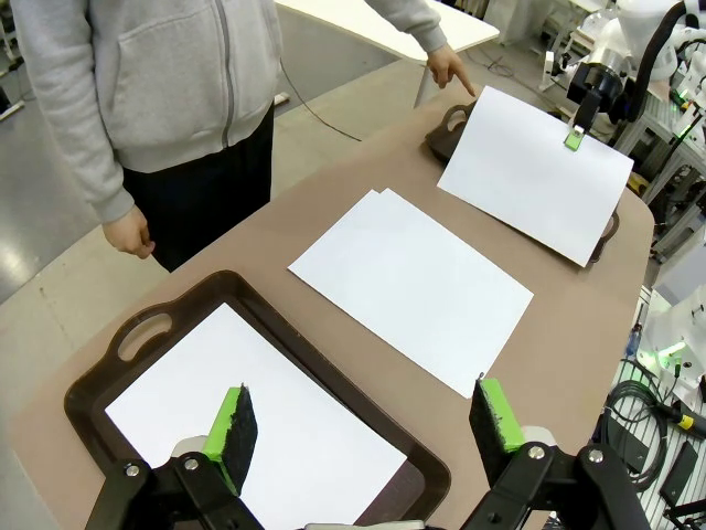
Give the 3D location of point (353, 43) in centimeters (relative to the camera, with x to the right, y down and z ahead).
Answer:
(1.2, -155.2, 245.5)

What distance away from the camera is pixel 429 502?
38.6 centimetres

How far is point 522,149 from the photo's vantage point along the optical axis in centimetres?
62.4

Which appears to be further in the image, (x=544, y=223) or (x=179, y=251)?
(x=179, y=251)

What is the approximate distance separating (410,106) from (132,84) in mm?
2186

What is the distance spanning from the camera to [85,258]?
1.433 m

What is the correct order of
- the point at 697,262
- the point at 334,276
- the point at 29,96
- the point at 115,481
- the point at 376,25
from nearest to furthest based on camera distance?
the point at 115,481 < the point at 334,276 < the point at 376,25 < the point at 697,262 < the point at 29,96

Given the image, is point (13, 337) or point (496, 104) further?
point (13, 337)

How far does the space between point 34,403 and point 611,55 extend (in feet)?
3.497

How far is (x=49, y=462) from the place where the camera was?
0.343 meters

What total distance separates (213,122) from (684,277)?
224.2cm

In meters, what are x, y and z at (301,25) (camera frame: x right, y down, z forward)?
(-0.329, -1.596, 2.278)

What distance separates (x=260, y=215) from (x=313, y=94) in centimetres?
194.8

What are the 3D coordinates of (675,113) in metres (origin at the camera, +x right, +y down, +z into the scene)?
(1.935, -0.929, 1.677)

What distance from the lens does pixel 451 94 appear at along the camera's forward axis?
2.852 ft

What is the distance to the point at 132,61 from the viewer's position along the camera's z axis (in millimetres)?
402

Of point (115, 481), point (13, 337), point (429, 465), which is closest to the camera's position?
point (115, 481)

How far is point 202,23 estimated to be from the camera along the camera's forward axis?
1.383 ft

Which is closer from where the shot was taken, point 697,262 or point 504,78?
point 697,262

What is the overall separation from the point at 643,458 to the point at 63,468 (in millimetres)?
978

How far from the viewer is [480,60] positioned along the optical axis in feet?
9.691

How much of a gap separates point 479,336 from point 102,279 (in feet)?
4.833

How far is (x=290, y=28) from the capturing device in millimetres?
2253
